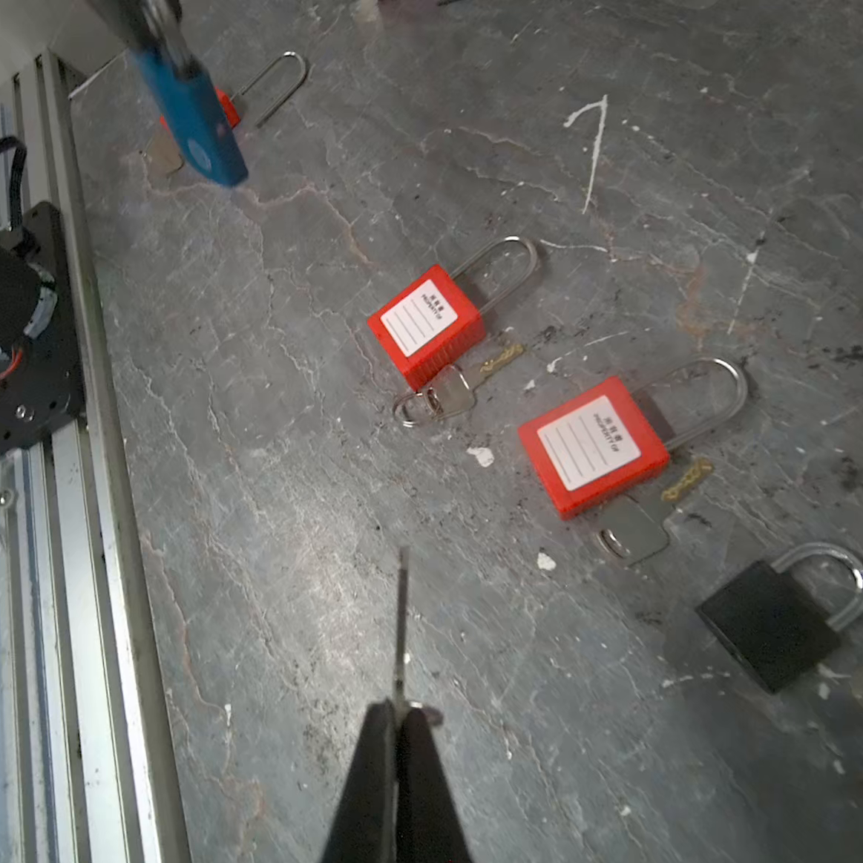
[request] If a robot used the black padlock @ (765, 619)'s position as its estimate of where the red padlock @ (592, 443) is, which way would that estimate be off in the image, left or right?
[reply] right
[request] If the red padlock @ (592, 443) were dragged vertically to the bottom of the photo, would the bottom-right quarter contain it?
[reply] yes
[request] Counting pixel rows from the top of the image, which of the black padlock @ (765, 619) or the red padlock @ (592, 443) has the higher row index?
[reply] the black padlock
